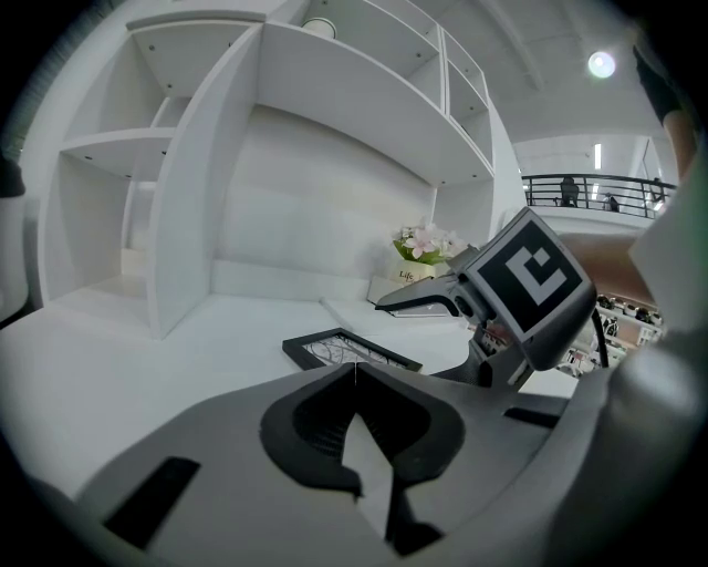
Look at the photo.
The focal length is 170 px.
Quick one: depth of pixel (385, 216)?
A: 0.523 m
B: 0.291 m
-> A
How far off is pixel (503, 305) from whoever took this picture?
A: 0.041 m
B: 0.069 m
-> B
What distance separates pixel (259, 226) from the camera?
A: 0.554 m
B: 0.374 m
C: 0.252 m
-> B
